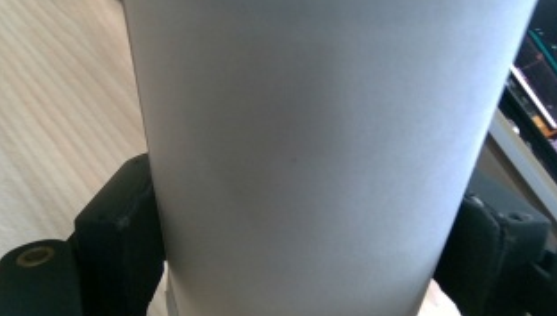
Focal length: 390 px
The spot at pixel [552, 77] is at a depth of 162.7 cm.
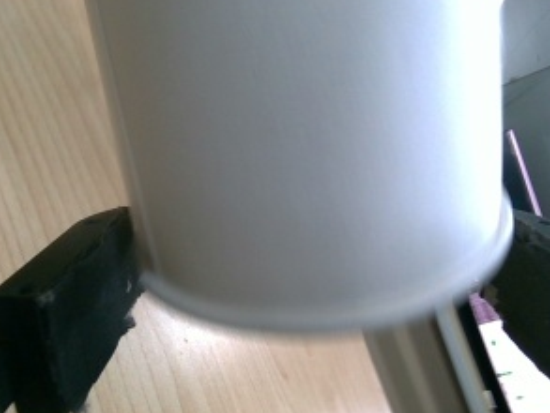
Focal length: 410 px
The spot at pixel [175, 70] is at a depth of 5.6 cm.
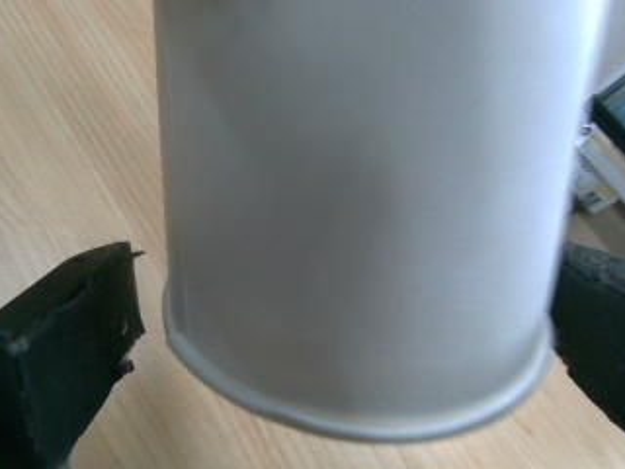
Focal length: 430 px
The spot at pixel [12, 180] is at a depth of 14.8 cm.
